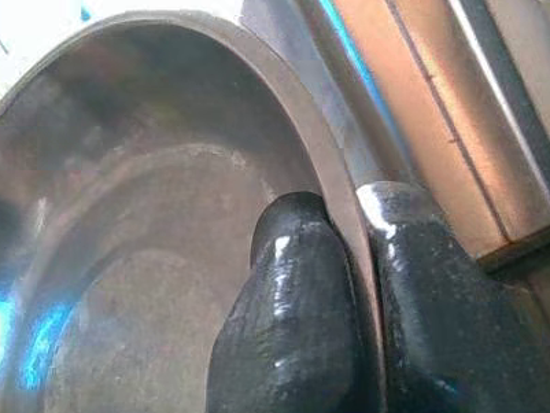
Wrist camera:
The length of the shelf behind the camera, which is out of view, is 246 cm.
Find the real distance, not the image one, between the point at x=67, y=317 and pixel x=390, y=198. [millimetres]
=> 137 mm
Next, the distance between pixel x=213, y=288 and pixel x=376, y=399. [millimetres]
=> 84 mm
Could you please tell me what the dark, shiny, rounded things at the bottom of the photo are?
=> The gripper's fingers
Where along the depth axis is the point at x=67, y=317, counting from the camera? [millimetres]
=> 183 mm
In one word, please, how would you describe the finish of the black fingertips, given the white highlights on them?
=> Glossy
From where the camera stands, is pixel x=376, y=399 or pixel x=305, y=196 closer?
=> Pixel x=376, y=399
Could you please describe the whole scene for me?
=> Two dark gripper fingers are pinching the rim of a large, round, greyish-brown dish with a shiny inside. Behind it on the right are copper-brown surfaces with dark lines, and the upper left corner is very bright.
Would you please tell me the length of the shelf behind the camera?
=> 246 cm
